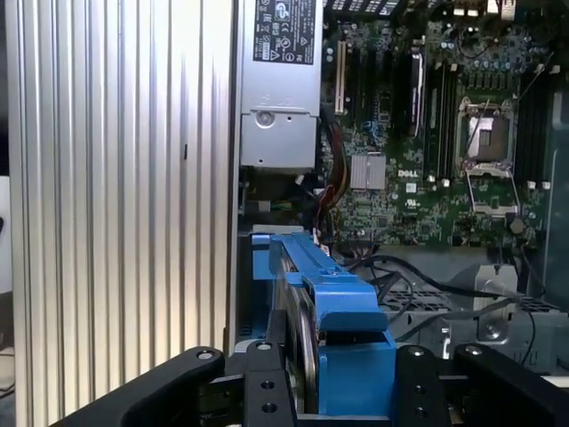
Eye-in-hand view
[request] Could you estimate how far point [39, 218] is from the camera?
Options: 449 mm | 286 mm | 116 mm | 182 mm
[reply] 449 mm
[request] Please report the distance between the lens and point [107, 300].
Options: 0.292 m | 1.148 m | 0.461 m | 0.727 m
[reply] 0.461 m
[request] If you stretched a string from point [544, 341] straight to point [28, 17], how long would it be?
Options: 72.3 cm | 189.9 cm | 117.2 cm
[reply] 72.3 cm
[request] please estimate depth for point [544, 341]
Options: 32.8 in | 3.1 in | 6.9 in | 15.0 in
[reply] 15.0 in
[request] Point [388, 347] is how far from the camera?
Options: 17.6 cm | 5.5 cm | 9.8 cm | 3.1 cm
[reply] 9.8 cm
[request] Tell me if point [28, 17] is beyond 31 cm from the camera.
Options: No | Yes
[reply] Yes
